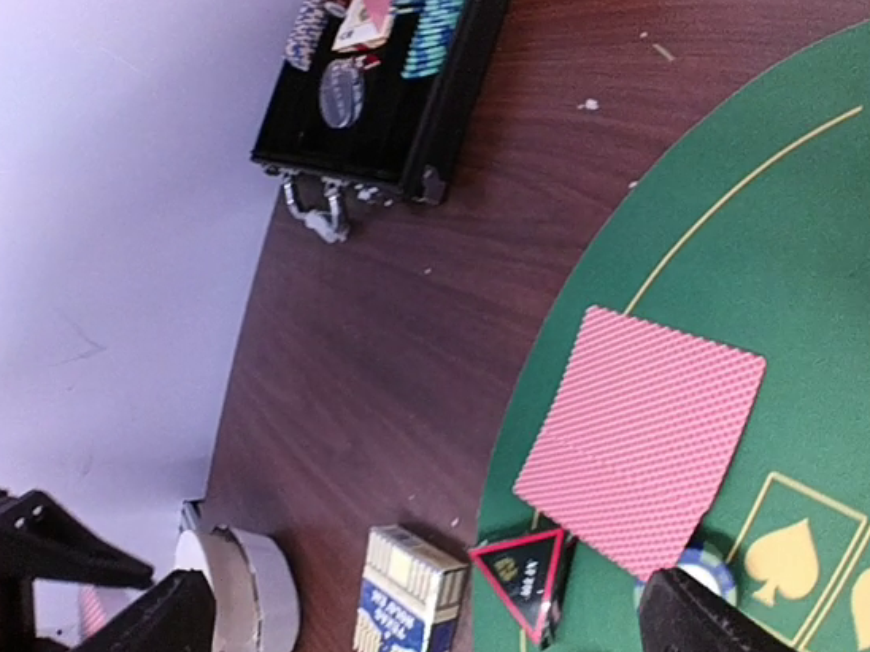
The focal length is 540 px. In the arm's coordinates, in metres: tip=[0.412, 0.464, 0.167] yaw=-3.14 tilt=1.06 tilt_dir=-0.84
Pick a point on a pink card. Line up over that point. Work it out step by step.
Pink card: pixel (639, 438)
Going straight down, the gripper lands at: (708, 527)
Error right in the picture ≈ -0.026 m
Error up in the picture ≈ 0.039 m
Picture right, in the arm's axes = (cos(yaw), sin(yaw)) = (cos(-3.14), sin(-3.14)) = (-1.000, -0.002)
Picture up, in the arm's axes = (-sin(yaw), cos(yaw)) = (0.002, -1.000)
Move = error right · picture right + error up · picture up = -0.026 · (-1.000, -0.002) + 0.039 · (0.002, -1.000) = (0.026, -0.039) m
Goal = tip + move = (0.412, 0.464) + (0.026, -0.039) = (0.438, 0.425) m
Length of the move = √(0.026² + (-0.039)²) = 0.047 m
Lined up before the move (within 0.02 m)? 0.047 ≥ 0.02, so no
